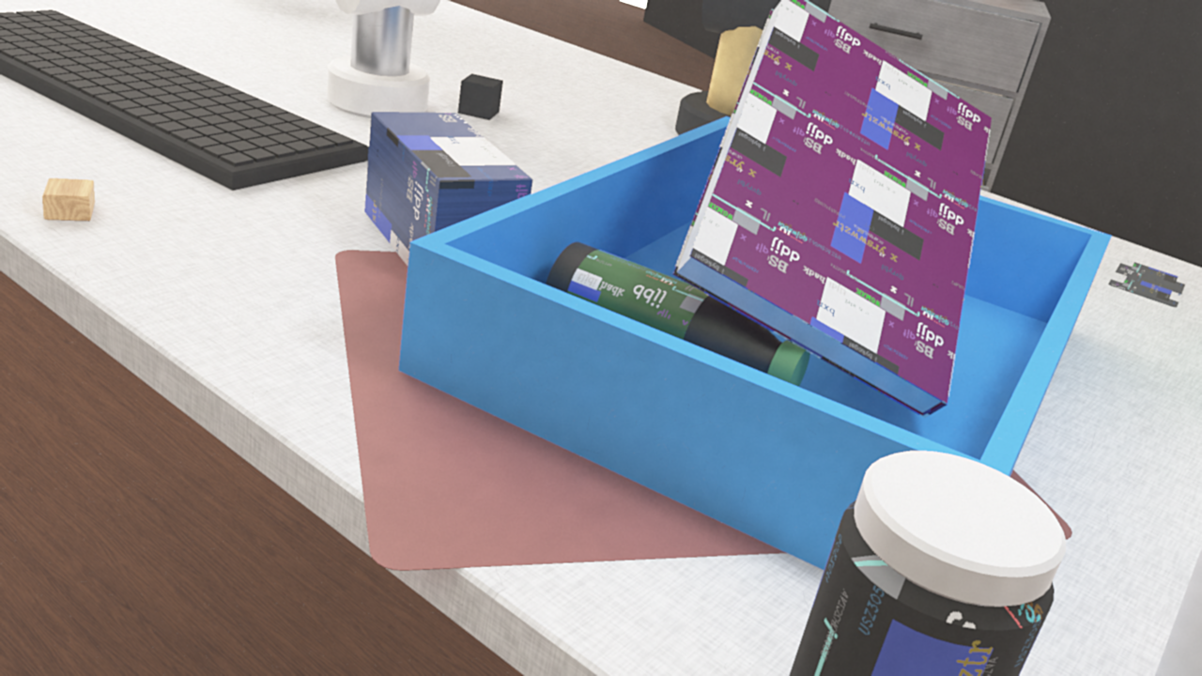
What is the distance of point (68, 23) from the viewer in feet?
3.26

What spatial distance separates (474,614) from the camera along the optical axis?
443 mm

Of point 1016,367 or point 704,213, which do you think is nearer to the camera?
point 704,213

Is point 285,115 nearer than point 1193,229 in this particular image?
Yes

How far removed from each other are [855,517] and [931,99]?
1.421 ft

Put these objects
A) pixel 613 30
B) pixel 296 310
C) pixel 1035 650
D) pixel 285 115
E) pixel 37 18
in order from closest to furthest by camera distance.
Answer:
pixel 1035 650, pixel 296 310, pixel 285 115, pixel 37 18, pixel 613 30

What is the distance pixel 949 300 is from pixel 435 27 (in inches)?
34.42

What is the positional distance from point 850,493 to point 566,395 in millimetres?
143

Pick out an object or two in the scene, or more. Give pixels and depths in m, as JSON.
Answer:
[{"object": "box", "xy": [433, 176], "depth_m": 0.635}]

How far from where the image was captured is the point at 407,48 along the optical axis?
0.95 metres

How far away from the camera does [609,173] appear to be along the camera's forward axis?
0.69 m

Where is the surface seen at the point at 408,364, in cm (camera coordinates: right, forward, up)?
(-10.2, 56.7, -1.4)

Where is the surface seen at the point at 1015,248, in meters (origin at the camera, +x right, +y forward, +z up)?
(0.299, 0.771, 0.065)

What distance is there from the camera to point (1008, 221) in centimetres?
76.8

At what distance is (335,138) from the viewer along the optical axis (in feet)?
2.74

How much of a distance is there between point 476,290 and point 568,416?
0.252 ft

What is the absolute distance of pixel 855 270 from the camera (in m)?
0.59

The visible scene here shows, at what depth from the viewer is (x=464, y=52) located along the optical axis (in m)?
1.22
